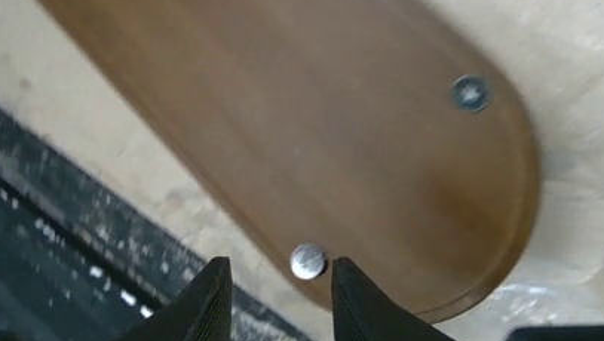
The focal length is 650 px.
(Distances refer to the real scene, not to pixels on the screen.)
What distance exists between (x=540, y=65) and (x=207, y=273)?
13.8 centimetres

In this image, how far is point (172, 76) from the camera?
24.1 cm

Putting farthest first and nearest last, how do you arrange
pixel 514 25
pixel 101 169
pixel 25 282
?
1. pixel 25 282
2. pixel 101 169
3. pixel 514 25

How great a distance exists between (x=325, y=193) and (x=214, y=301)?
0.112 m

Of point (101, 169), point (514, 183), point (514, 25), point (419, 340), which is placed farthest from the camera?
point (101, 169)

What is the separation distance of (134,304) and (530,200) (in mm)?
181

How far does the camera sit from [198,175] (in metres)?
0.239

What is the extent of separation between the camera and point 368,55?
20.6 cm

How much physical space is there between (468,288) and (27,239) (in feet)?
0.712

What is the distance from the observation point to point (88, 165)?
0.979ft

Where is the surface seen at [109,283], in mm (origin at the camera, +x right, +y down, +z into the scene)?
(-88, 51, 297)

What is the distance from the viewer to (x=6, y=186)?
1.070ft

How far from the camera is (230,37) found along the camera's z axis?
22.8 cm

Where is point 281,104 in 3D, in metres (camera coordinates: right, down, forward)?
(-0.007, -0.023, 0.222)

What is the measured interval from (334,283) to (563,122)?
4.74 inches

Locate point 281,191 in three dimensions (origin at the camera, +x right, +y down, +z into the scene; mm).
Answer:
(-7, 7, 226)

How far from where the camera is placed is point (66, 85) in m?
0.298

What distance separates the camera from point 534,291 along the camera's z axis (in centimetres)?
22.0

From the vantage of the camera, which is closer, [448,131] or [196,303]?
[196,303]

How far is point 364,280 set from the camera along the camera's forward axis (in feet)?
0.404

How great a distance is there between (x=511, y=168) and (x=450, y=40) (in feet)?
0.138

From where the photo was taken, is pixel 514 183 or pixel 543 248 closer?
pixel 514 183

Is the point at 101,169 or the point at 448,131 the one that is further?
the point at 101,169
